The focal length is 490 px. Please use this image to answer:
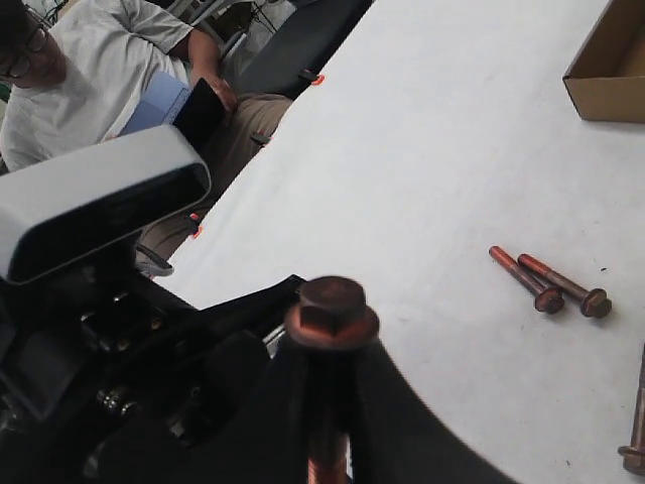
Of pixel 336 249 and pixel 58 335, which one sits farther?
pixel 336 249

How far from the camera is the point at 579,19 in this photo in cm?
50.0

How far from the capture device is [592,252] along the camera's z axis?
354 mm

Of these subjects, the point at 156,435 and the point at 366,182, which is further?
the point at 366,182

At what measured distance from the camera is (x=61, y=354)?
0.550 feet

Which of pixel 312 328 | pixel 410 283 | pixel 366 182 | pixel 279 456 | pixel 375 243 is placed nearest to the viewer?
pixel 279 456

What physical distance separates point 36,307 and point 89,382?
0.036m

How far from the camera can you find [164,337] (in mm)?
171

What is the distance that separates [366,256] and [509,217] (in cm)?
14.0

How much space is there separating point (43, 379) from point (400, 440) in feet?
0.468

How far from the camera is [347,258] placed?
50.0 centimetres

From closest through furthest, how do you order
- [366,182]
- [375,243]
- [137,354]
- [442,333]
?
[137,354] < [442,333] < [375,243] < [366,182]

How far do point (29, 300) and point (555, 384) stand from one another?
0.975 feet

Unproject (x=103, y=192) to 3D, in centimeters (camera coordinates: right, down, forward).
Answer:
(-6.9, -0.9, 15.3)

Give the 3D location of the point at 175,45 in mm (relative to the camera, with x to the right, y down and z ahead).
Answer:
(-429, -489, 1397)

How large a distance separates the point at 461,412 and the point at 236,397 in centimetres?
23.6

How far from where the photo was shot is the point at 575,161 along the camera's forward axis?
40.6 cm

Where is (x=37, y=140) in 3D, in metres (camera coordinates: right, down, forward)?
(-0.715, -0.196, 1.228)

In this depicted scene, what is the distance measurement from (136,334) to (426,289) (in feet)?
0.949

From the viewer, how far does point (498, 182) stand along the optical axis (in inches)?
17.42

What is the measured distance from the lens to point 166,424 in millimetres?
145

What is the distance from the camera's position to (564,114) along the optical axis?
0.442m

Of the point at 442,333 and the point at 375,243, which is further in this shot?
the point at 375,243
